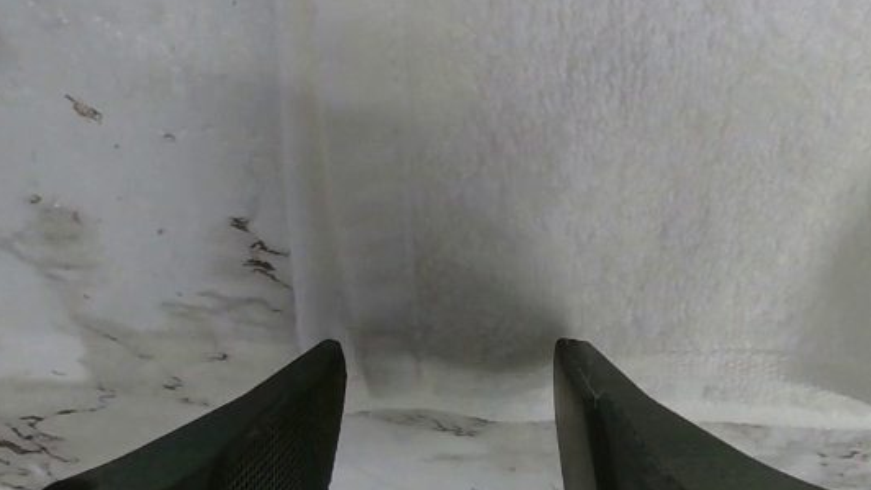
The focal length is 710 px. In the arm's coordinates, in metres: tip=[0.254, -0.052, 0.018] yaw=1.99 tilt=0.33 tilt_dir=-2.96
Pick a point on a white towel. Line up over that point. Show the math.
White towel: at (724, 118)
Where the gripper would land: (446, 327)
Offset right in the picture ~ 0.054 m
Offset up in the picture ~ 0.047 m
Picture right, in the arm's axes = (cos(yaw), sin(yaw)) = (cos(1.99), sin(1.99)) = (-0.407, 0.913)
Picture up, in the arm's axes = (-sin(yaw), cos(yaw)) = (-0.913, -0.407)
Move = offset right * picture right + offset up * picture up = 0.054 * (-0.407, 0.913) + 0.047 * (-0.913, -0.407) = (-0.065, 0.030) m
Goal = tip + move = (0.254, -0.052) + (-0.065, 0.030) = (0.189, -0.022) m
Distance to move = sqrt((-0.065)**2 + 0.030**2) = 0.072 m
Already lined up (within 0.02 m)? 0.072 >= 0.02, so no
